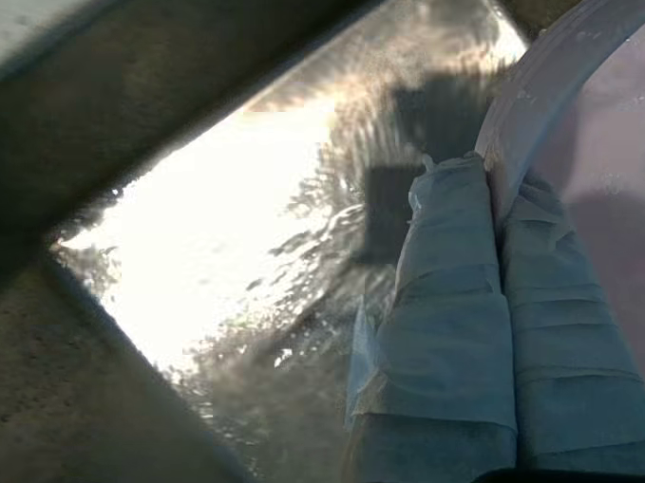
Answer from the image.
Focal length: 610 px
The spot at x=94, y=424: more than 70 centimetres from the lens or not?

nope

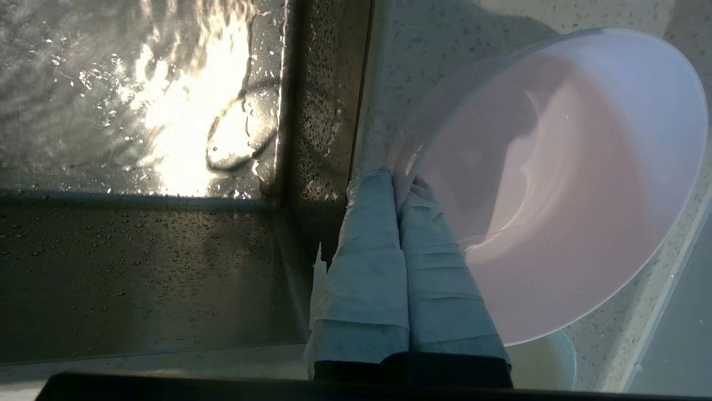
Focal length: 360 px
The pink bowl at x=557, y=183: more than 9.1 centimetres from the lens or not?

yep

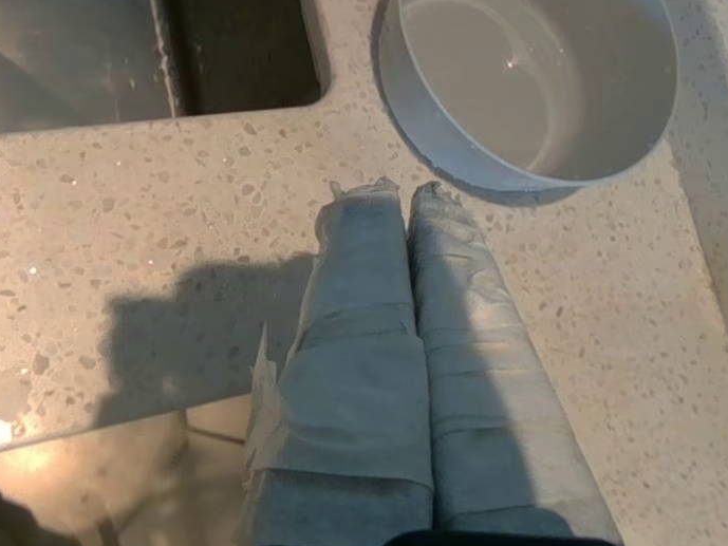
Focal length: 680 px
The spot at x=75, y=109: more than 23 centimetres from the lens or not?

yep

